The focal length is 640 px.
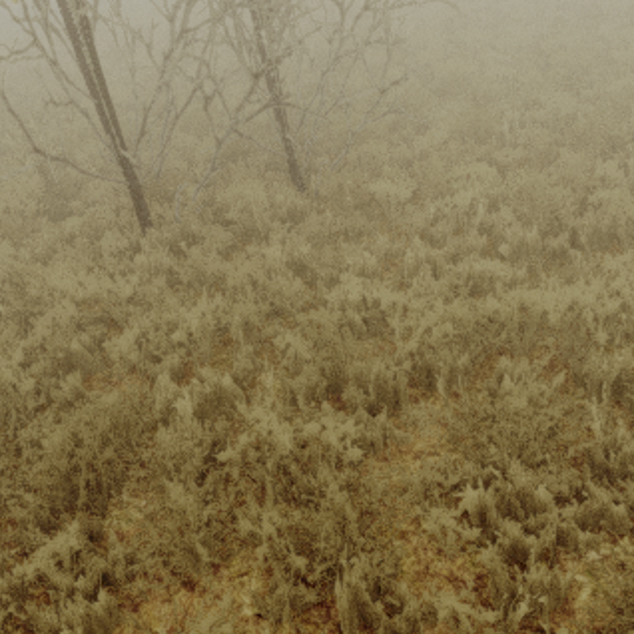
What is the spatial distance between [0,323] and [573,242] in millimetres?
5589

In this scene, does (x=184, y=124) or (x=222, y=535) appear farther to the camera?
(x=184, y=124)

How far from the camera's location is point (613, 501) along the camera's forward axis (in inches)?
161

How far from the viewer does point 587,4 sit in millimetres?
13336

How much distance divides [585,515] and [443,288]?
1984 mm

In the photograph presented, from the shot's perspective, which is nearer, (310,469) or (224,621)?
(224,621)

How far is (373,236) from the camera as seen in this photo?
6773 mm

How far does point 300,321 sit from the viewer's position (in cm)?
550

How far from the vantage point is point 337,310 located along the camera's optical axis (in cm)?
567

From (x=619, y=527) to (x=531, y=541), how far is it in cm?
61

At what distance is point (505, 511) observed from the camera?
4084 mm

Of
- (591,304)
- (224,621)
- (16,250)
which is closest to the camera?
(224,621)

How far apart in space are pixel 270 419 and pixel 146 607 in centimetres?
127

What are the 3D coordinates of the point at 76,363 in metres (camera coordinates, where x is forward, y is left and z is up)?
(5.53, 2.12, -0.39)

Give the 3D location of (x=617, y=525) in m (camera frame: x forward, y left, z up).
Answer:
(4.00, -1.68, -1.15)

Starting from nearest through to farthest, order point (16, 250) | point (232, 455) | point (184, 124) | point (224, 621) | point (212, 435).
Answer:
1. point (224, 621)
2. point (232, 455)
3. point (212, 435)
4. point (16, 250)
5. point (184, 124)

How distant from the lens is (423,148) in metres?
8.14

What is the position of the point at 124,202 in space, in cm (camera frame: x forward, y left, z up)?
(781, 247, 147)

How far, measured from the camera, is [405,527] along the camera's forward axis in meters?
4.18

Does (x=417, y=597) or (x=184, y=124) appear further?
(x=184, y=124)

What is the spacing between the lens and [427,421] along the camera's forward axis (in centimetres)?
479

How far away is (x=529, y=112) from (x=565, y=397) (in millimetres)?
5175

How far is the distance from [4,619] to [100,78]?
4703mm
